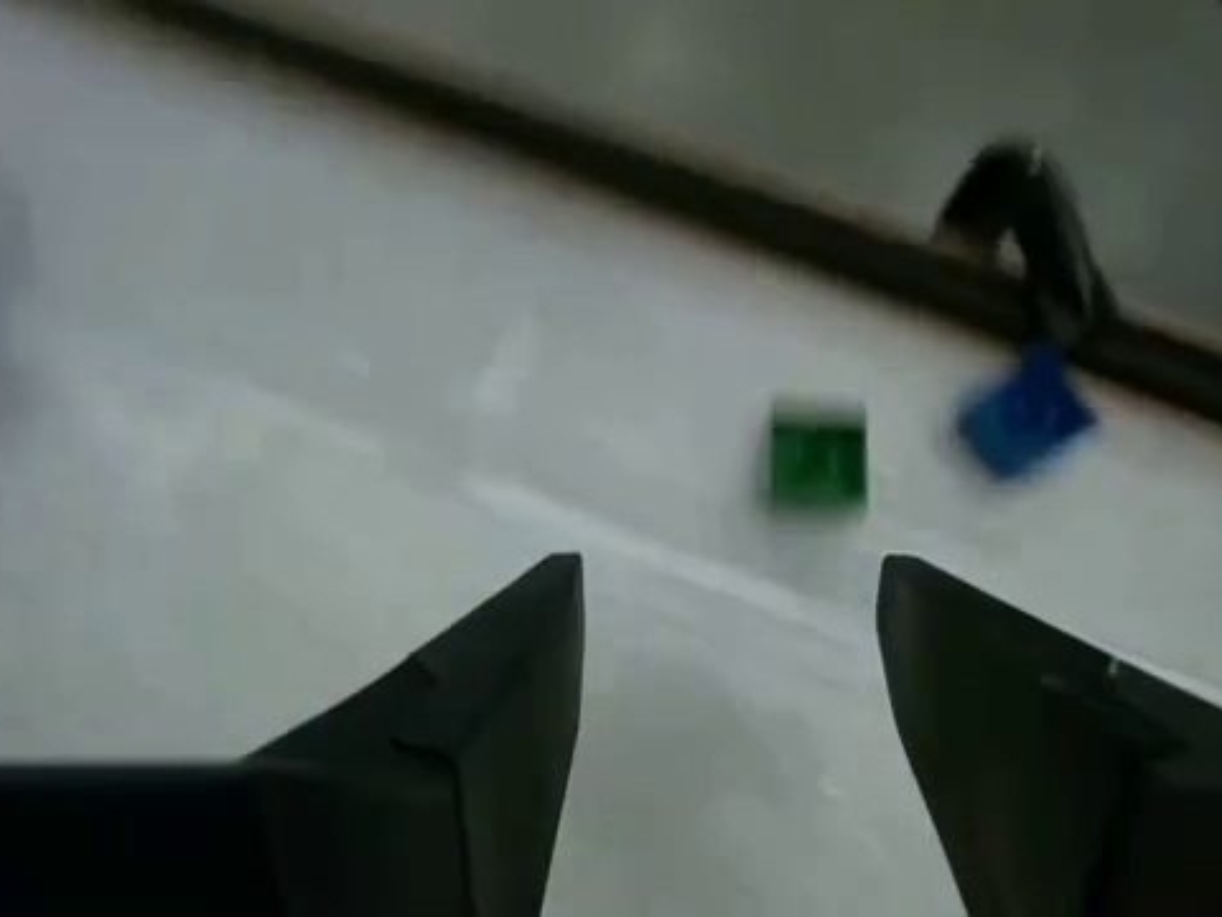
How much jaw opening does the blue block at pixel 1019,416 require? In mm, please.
~40 mm
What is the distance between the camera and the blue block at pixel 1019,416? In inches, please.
~10.7 in
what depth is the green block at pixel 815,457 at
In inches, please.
~10.9 in
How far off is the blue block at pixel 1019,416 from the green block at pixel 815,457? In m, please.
~0.068 m
